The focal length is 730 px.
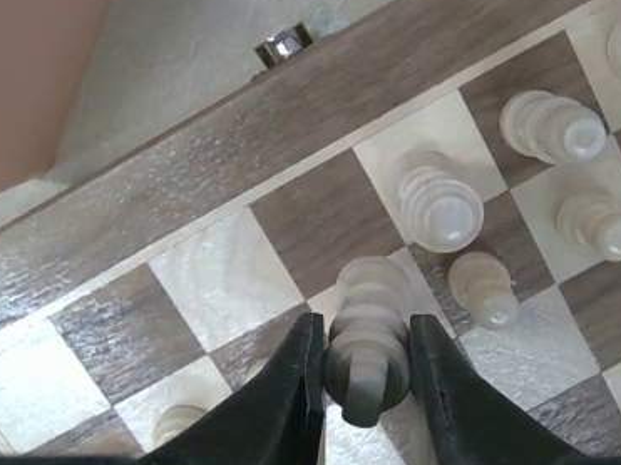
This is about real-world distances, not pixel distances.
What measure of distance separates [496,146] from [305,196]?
51mm

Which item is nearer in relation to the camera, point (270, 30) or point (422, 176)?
point (422, 176)

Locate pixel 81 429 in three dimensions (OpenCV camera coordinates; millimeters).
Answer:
(-62, 54, 204)

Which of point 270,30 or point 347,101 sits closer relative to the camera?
point 347,101

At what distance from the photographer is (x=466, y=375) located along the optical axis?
0.10 metres

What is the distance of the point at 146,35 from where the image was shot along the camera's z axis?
0.20 meters

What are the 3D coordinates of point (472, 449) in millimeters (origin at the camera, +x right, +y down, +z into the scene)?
(18, 24, 77)

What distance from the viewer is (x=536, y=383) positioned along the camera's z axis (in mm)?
198

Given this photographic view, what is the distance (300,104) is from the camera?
0.18 m

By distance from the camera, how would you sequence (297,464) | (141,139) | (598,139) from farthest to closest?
(141,139)
(598,139)
(297,464)

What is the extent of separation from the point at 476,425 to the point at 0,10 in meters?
0.12

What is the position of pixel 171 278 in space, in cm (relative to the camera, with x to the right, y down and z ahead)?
(-3.6, 1.2, 19.4)

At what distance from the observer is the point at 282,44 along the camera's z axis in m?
0.19

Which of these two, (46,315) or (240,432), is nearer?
(240,432)

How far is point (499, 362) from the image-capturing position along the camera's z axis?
197 mm

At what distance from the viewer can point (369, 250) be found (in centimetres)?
19.2

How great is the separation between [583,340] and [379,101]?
0.09 m

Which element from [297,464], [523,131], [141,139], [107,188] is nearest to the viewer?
[297,464]

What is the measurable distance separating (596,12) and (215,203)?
0.353ft

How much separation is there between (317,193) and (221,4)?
0.06 m

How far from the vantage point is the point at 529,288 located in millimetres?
193

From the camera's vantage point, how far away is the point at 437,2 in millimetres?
178

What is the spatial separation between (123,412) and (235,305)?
44 mm
